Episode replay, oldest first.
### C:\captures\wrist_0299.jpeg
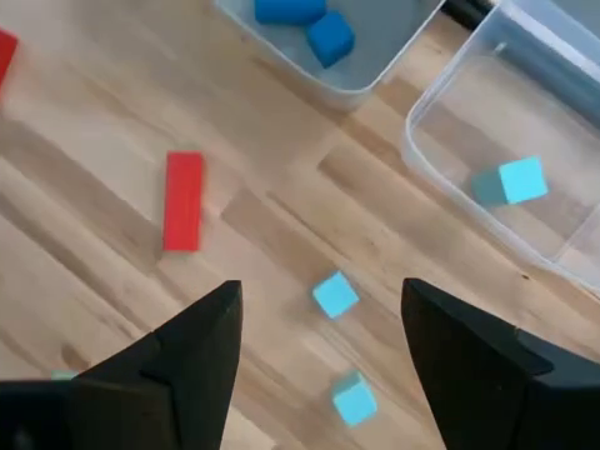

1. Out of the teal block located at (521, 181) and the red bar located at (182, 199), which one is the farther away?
the red bar
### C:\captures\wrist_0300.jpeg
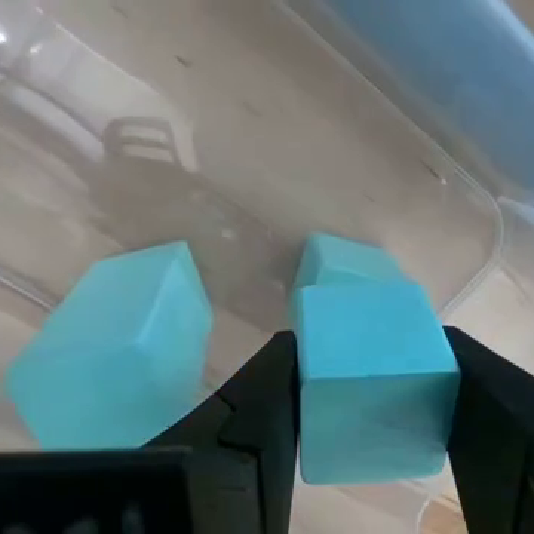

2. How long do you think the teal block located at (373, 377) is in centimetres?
4.2 cm
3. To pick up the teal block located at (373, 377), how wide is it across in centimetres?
2.8 cm
